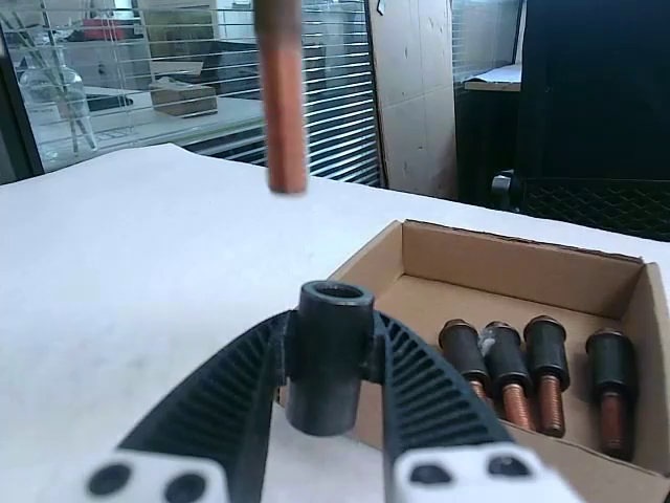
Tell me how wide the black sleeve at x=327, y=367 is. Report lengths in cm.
Approx. 2.1 centimetres
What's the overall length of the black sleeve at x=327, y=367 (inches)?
Approx. 1.6 inches
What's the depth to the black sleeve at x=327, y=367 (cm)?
Approx. 11.8 centimetres
